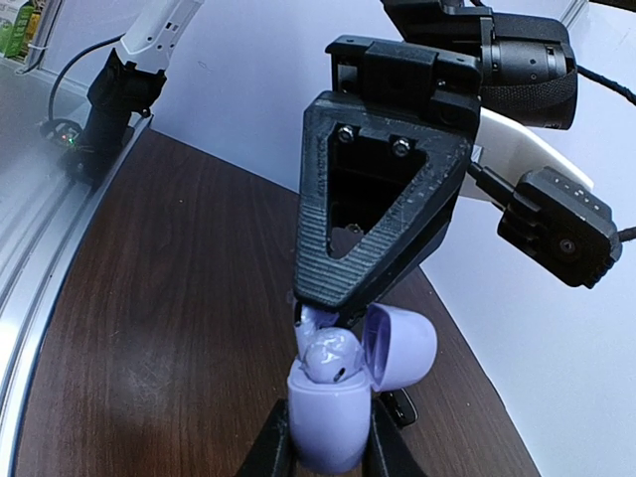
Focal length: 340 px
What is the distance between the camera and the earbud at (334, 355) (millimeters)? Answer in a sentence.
The earbud at (334, 355) lies at roughly 75 millimeters from the camera.

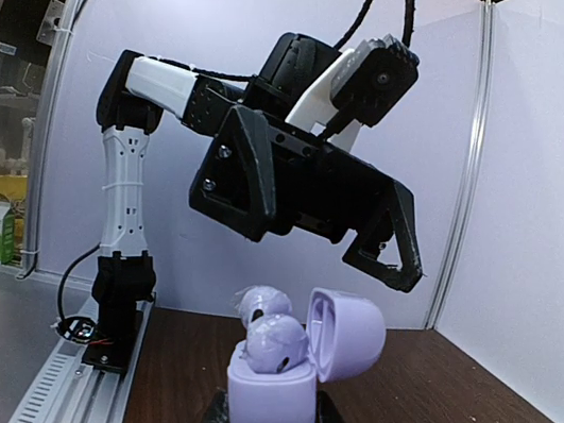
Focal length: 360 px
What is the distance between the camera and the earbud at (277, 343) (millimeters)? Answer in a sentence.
The earbud at (277, 343) lies at roughly 75 millimeters from the camera.

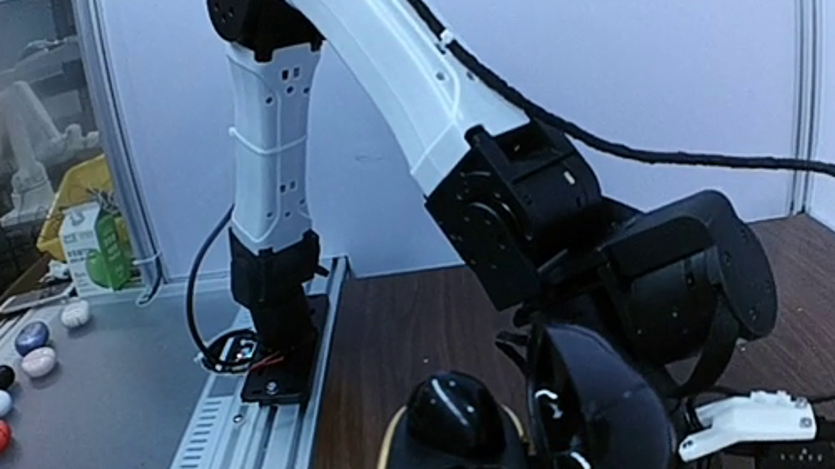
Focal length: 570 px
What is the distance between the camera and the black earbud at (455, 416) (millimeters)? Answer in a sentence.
The black earbud at (455, 416) lies at roughly 84 millimeters from the camera.

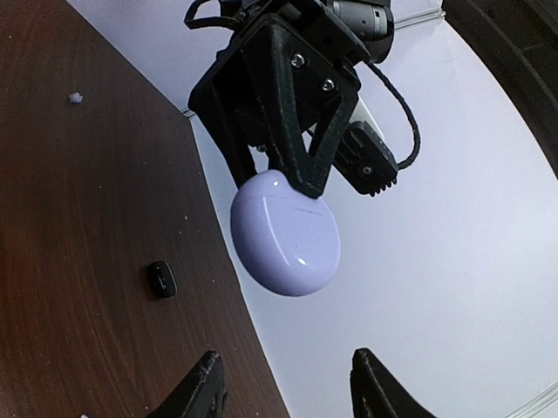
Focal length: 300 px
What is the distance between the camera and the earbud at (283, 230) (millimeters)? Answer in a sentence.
The earbud at (283, 230) lies at roughly 95 millimeters from the camera.

